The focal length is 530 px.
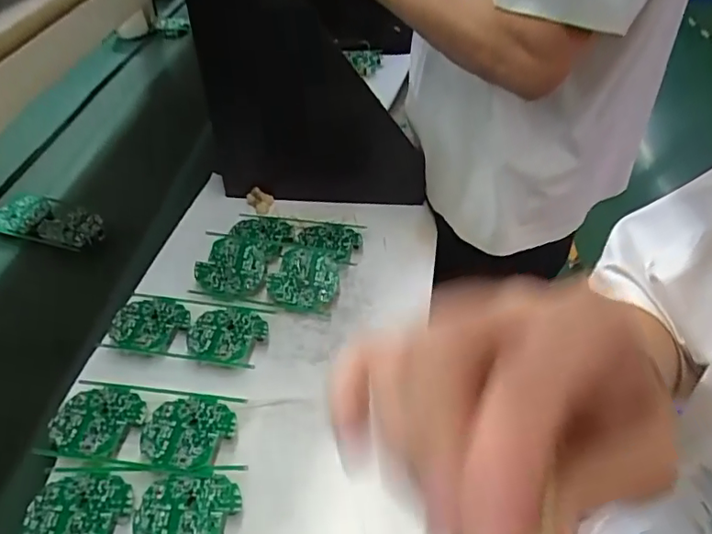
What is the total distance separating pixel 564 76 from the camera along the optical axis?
598 millimetres

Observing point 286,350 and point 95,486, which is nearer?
point 95,486

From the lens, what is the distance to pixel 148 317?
0.698 metres

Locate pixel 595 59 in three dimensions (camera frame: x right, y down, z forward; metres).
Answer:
(0.271, -0.234, 0.600)

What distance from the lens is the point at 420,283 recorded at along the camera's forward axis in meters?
0.767

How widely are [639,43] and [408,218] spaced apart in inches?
15.68

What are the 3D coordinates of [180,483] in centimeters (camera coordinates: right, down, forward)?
(-17.6, 21.7, 53.2)

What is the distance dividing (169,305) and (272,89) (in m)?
0.317

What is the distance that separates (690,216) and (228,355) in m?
0.502

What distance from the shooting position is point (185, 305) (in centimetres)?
71.8

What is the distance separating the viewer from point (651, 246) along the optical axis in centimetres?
34.3

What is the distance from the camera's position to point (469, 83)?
750mm

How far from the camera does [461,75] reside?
2.468ft

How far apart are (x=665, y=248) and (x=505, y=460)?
10.87 inches

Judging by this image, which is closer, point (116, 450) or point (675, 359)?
point (675, 359)

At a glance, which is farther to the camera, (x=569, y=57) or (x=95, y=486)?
(x=569, y=57)

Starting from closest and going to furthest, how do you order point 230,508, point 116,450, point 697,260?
point 697,260
point 230,508
point 116,450

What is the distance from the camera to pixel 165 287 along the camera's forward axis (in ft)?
2.746

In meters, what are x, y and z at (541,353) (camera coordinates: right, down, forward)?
(0.046, 0.022, 0.132)

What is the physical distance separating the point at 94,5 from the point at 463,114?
1.902ft

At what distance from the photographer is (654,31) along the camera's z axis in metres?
0.654

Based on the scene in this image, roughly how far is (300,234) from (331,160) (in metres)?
0.250

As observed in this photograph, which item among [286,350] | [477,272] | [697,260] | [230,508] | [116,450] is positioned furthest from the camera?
[477,272]
